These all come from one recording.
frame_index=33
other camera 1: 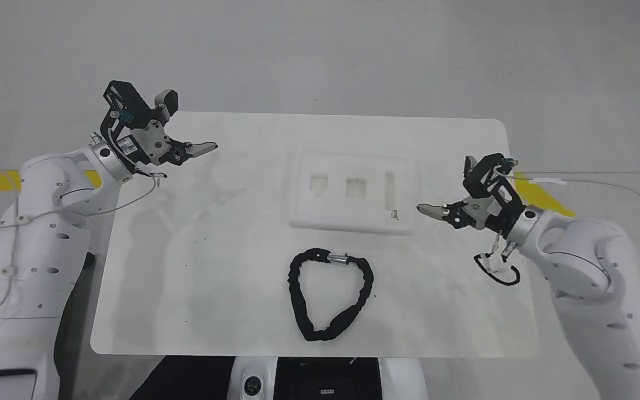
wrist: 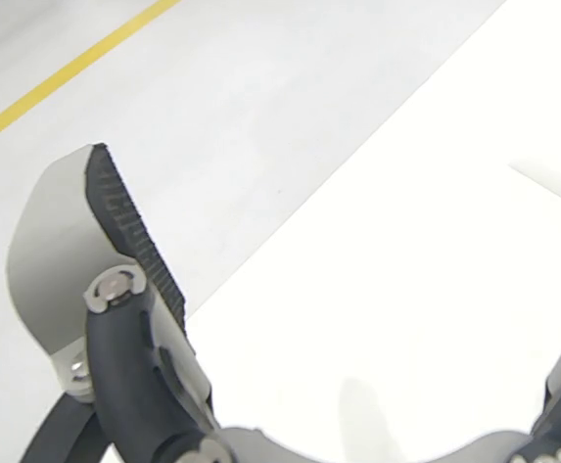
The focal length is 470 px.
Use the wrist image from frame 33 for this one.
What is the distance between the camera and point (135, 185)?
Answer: 132.6 cm
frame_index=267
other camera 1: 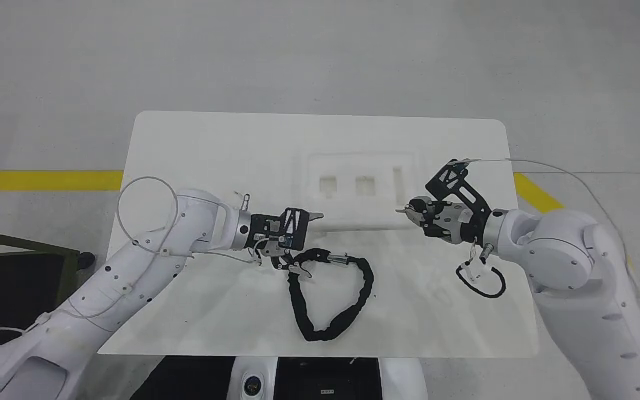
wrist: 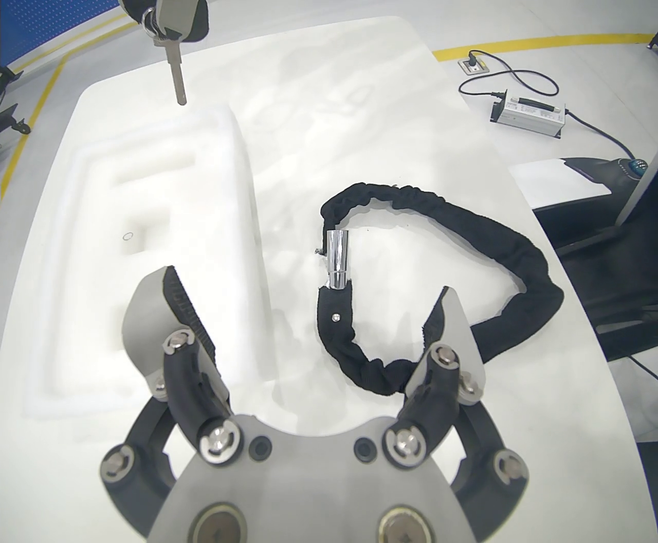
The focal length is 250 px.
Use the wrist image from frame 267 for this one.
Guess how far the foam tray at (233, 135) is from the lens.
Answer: 26.6 cm
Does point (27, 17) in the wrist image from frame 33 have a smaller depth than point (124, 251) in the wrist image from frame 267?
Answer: Nope
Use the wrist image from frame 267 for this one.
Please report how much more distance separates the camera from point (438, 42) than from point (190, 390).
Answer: 117.1 cm
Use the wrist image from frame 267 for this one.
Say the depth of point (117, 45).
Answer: 181.0 cm
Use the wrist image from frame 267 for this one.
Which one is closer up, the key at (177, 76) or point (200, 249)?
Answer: The key at (177, 76)
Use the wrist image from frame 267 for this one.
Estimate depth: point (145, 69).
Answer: 40.9 cm
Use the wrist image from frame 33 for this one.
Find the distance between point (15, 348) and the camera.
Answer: 118.5 cm
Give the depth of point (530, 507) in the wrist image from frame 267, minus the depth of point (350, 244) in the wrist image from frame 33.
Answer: -19.5 cm
